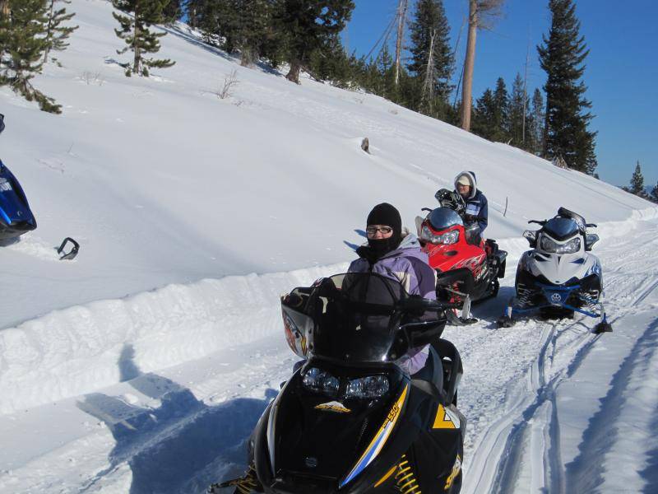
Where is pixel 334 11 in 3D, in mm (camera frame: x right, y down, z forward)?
(242, -10618, 25828)

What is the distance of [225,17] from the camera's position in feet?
89.5

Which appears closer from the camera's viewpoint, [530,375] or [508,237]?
[530,375]

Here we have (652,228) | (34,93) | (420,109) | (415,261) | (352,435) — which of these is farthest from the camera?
(420,109)

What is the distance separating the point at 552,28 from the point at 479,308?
4777 cm

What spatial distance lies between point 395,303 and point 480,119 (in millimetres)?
45658

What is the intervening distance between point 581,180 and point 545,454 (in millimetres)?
27665

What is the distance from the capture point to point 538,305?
278 inches

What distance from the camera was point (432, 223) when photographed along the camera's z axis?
289 inches

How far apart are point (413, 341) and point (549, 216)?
15779mm

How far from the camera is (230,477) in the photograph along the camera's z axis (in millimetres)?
3320

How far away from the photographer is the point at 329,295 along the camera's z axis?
273 centimetres

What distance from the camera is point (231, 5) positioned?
26609mm

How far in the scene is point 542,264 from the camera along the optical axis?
7137 mm

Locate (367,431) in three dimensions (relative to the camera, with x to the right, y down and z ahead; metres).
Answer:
(0.16, 0.76, 2.35)

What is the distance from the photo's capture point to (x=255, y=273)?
6.52m

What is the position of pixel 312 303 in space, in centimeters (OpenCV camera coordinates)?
(-8, 27, 276)

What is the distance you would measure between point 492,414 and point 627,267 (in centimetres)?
754

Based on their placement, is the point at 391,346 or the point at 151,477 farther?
the point at 151,477

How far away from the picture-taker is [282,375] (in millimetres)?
4898

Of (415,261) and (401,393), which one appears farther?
(415,261)

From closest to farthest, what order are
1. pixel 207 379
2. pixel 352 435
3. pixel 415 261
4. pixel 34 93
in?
pixel 352 435 < pixel 415 261 < pixel 207 379 < pixel 34 93

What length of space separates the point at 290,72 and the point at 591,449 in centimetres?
2501
